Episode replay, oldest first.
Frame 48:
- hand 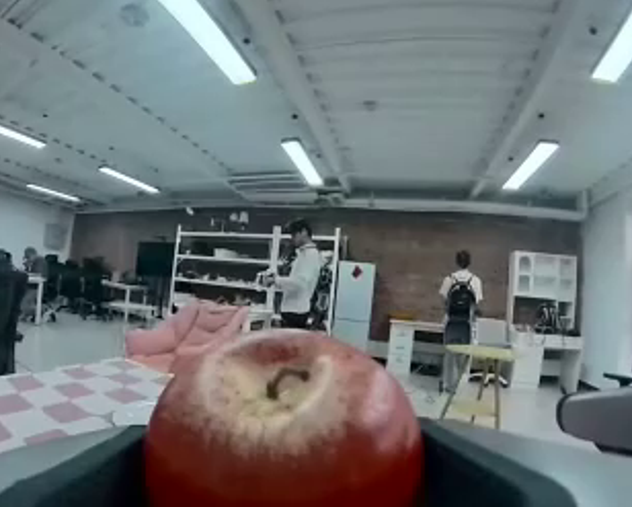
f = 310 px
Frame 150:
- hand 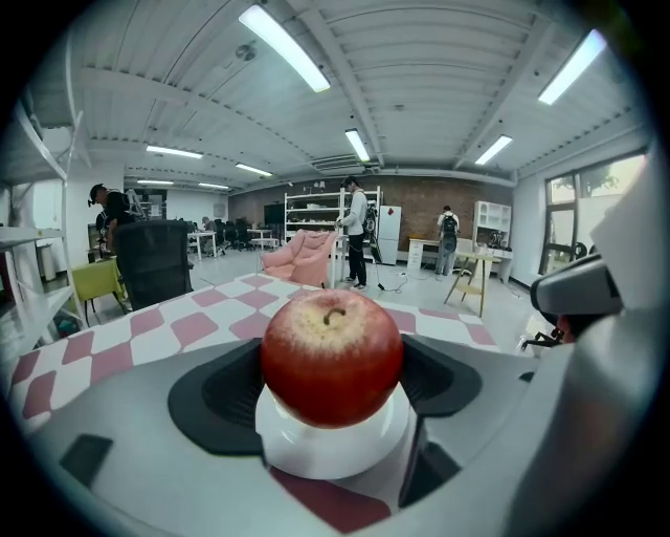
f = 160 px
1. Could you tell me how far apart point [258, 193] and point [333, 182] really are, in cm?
About 284 centimetres apart.
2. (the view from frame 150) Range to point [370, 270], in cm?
It's about 354 centimetres away.
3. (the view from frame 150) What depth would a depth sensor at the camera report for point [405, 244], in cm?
It's about 431 centimetres away.
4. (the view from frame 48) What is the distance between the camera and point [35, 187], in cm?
Approximately 448 centimetres.
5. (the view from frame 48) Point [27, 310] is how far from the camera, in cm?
About 364 centimetres from the camera.
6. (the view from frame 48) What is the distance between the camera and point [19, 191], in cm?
Point [19, 191] sits about 443 centimetres away.
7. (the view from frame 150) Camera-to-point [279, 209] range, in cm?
Maybe 504 centimetres.
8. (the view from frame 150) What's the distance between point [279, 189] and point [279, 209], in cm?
Just about 74 centimetres.
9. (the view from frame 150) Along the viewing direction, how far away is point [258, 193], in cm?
528 centimetres.
